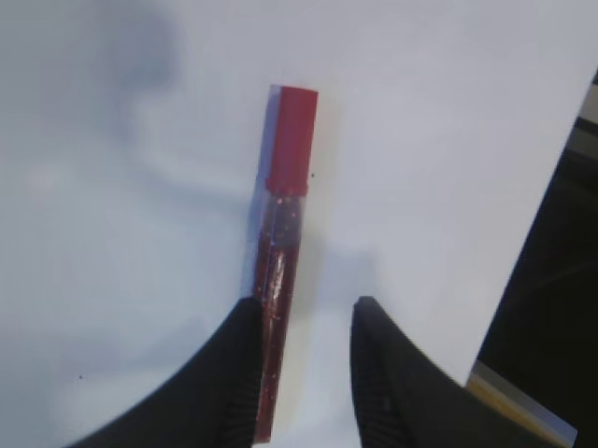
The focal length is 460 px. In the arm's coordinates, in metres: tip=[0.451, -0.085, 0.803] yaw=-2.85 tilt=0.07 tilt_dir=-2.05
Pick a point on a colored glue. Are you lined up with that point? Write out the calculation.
Colored glue: pixel (282, 243)
Spot straight below the gripper: (301, 270)
Gap right in the picture ≈ -0.006 m
Gap up in the picture ≈ 0.011 m
Picture right, in the arm's axes = (cos(yaw), sin(yaw)) = (cos(-2.85), sin(-2.85)) = (-0.958, -0.287)
Picture up, in the arm's axes = (-sin(yaw), cos(yaw)) = (0.287, -0.958)
Move = gap right × picture right + gap up × picture up = -0.006 × (-0.958, -0.287) + 0.011 × (0.287, -0.958) = (0.009, -0.009) m
Goal = tip + move = (0.451, -0.085) + (0.009, -0.009) = (0.460, -0.094) m
Distance to move = √(0.009² + (-0.009)²) = 0.013 m
Lined up (within 0.02 m)? 0.013 < 0.02, so yes
